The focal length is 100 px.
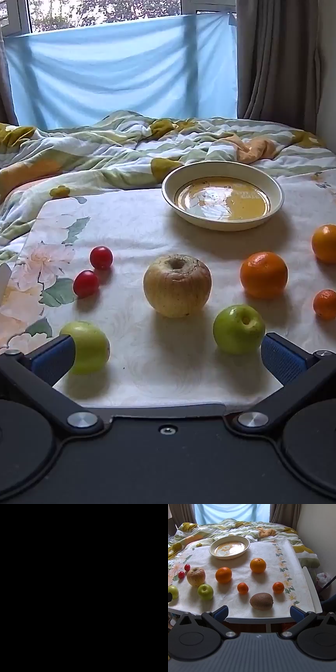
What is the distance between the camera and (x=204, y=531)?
0.826m

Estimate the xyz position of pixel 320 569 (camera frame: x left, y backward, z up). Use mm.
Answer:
(-673, -773, 182)

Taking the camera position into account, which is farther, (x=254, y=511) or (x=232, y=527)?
(x=254, y=511)

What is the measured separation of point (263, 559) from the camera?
0.388 meters

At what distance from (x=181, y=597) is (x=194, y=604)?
0.251 feet

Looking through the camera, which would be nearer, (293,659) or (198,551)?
(293,659)

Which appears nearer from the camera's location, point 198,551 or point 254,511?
point 198,551

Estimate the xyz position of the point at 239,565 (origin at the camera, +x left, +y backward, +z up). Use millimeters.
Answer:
(49, -367, 88)

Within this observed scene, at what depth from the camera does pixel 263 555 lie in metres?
0.404

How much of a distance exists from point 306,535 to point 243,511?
1025mm

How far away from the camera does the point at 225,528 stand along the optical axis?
38.05 inches

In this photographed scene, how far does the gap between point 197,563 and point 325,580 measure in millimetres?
908

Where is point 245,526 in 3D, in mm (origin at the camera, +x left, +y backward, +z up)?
(93, -1004, 748)

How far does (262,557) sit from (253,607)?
0.230 meters

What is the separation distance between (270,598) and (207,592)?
0.176 meters

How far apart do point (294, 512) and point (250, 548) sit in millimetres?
1196

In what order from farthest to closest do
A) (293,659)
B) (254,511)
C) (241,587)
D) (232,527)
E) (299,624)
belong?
1. (254,511)
2. (232,527)
3. (241,587)
4. (299,624)
5. (293,659)

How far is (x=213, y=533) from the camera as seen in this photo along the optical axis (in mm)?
873

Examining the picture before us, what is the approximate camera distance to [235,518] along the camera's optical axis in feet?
4.148

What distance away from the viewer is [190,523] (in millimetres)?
851

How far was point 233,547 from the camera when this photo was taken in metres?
0.434

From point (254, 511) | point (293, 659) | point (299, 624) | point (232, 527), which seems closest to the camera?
point (293, 659)

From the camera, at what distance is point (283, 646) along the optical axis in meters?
0.045
